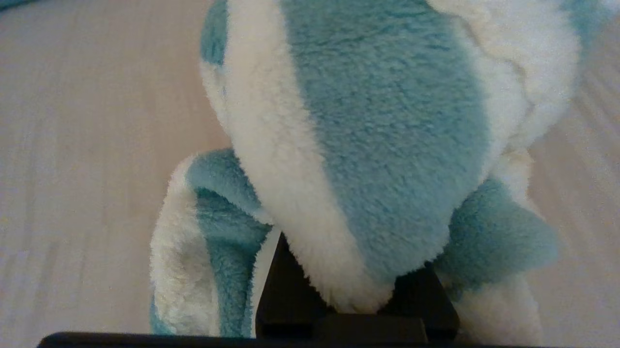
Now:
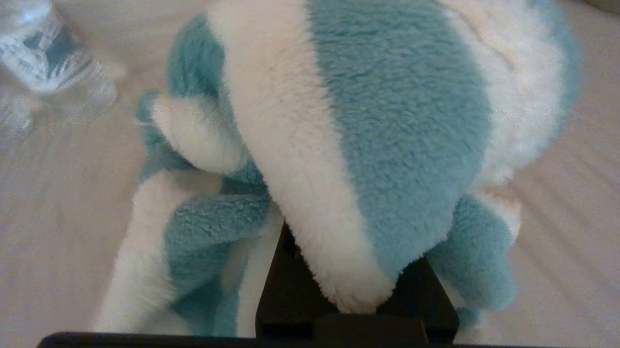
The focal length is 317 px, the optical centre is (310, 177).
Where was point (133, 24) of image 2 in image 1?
out of view
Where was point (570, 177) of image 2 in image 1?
out of view
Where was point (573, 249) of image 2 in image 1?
out of view
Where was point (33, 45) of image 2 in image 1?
out of view
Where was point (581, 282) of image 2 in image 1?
out of view
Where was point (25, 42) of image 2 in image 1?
out of view
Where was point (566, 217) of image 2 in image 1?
out of view
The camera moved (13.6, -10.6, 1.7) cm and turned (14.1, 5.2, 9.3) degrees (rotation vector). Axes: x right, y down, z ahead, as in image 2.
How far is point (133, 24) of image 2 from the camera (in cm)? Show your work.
In image 1: out of view, so can't triangulate
Depth by eye ≈ 32.5 cm
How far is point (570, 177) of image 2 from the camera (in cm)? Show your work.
In image 1: out of view, so can't triangulate
Depth by eye ≈ 19.1 cm
